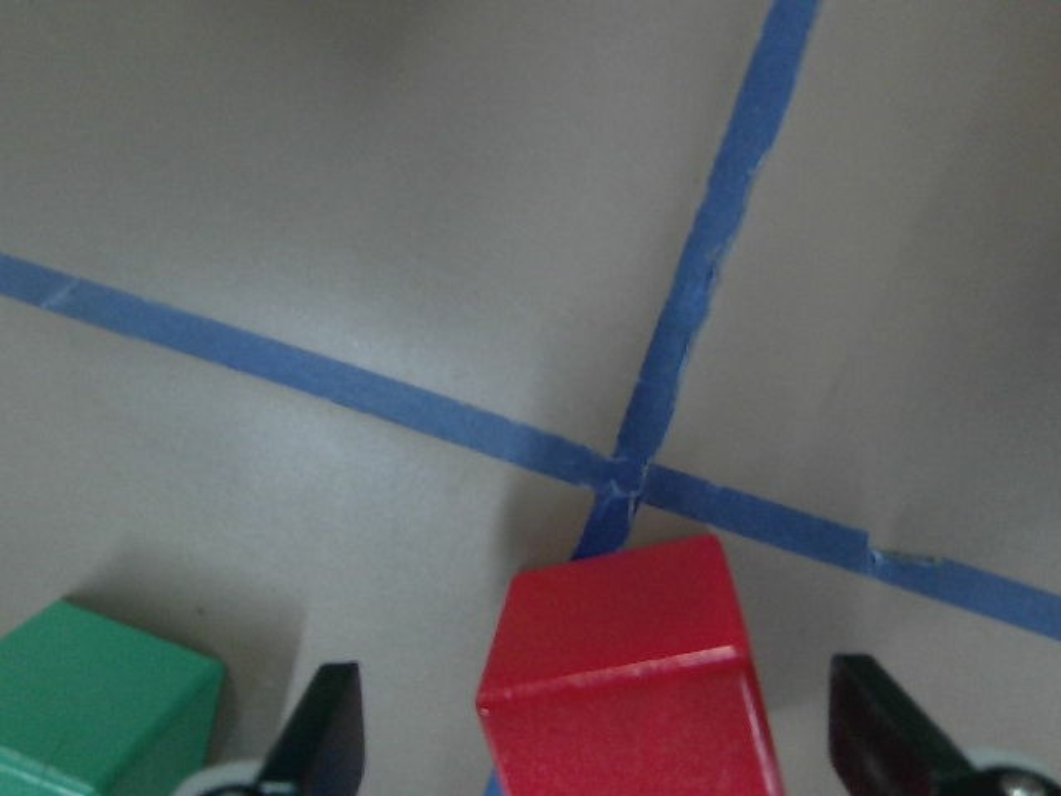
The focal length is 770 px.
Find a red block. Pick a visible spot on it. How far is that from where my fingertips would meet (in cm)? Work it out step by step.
Where the fingertips would meet: pixel (590, 675), depth ≈ 16.0 cm
Red block: pixel (620, 689), depth ≈ 13.1 cm
Ahead = object depth − fingertip depth = 13.1 − 16.0 = -2.9 cm
Right of the fingertips ≈ 0.3 cm
Down from the fingertips ≈ -0.8 cm
Total distance = √(ahead² + right² + down²) = √((-2.9)² + 0.3² + (-0.8)²) = 3.0 cm
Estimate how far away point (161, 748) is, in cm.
17.4
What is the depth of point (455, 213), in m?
0.164
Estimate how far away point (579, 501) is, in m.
0.176
